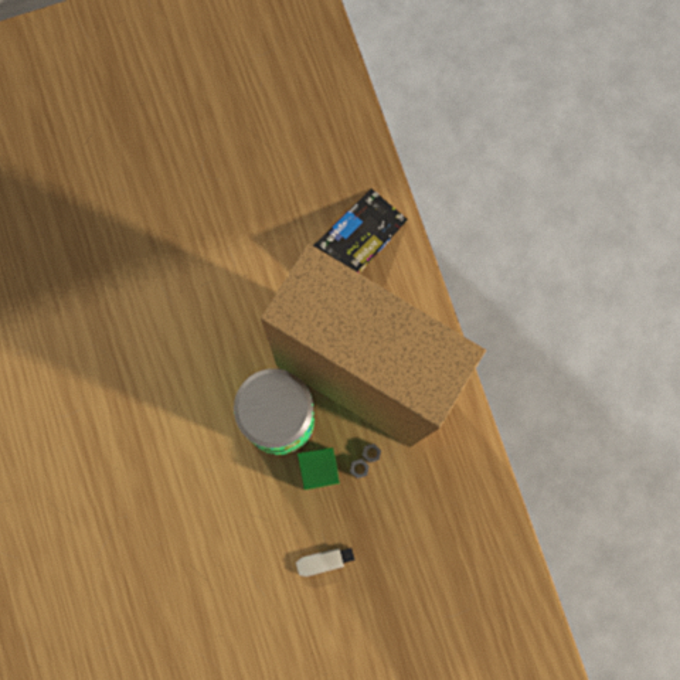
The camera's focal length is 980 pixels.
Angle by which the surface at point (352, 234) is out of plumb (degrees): 76
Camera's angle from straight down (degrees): 10
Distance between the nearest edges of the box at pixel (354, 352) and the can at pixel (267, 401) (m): 0.01
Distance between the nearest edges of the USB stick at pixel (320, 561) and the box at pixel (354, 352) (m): 0.11
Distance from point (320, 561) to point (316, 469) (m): 0.09
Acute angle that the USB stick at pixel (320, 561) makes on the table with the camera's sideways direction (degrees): 15
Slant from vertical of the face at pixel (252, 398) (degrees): 90
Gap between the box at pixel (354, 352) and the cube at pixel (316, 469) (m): 0.04
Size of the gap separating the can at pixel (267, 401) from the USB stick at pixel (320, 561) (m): 0.10
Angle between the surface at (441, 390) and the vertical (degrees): 90
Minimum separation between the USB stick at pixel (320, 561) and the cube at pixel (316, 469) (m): 0.06
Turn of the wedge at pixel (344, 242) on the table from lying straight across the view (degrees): 48
